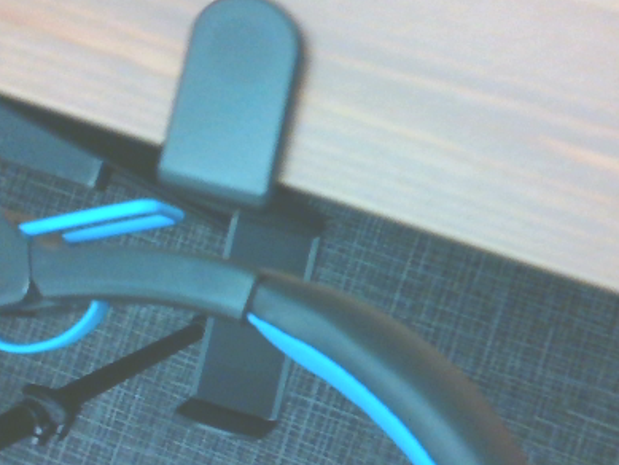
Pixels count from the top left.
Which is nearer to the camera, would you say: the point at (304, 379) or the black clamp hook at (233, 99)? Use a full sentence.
Between the point at (304, 379) and the black clamp hook at (233, 99), the one more in the foreground is the black clamp hook at (233, 99).
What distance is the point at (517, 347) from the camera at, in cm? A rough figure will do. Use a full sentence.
The distance from the camera to the point at (517, 347) is 102 centimeters.
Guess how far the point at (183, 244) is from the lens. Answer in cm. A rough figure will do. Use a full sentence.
The depth of the point at (183, 244) is 109 centimeters.
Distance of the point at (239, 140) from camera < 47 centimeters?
yes
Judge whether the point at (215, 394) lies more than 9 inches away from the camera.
yes
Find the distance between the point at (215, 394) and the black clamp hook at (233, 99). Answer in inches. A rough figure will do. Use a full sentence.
The direct distance between the point at (215, 394) and the black clamp hook at (233, 99) works out to 6 inches.
